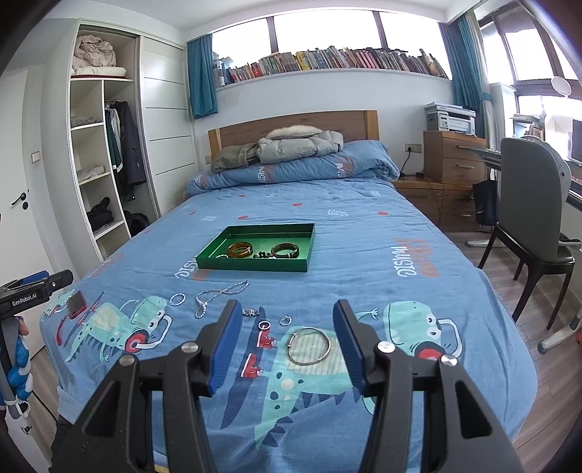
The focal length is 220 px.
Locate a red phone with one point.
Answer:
(77, 304)

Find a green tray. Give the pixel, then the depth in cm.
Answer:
[251, 265], 53.7 cm

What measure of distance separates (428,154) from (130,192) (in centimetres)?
254.9

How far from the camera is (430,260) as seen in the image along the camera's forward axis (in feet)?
1.578

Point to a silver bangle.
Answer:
[309, 346]

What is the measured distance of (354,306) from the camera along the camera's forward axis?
1.284 ft

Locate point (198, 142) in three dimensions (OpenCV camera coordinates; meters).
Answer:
(-0.925, -1.065, 2.009)

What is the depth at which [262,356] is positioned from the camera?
0.324 metres

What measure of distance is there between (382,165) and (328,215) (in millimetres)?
827

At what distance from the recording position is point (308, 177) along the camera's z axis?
4.781ft

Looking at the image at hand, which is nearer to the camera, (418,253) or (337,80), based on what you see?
(418,253)

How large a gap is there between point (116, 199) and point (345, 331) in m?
1.741

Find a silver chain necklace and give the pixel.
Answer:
(218, 293)

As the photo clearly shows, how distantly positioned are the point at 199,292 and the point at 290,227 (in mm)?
351

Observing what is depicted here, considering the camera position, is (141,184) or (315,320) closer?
(315,320)

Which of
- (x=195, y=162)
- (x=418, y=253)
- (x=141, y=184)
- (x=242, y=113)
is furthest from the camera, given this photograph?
(x=195, y=162)

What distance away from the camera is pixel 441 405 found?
0.045 m

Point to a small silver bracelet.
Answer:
[177,299]

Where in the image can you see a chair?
[535, 218]

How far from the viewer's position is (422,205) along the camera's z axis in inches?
59.92

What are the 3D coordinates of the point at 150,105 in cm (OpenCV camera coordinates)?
(-113.8, -115.0, 130.9)

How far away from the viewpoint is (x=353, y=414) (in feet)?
0.715

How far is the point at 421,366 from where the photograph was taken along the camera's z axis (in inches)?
2.57
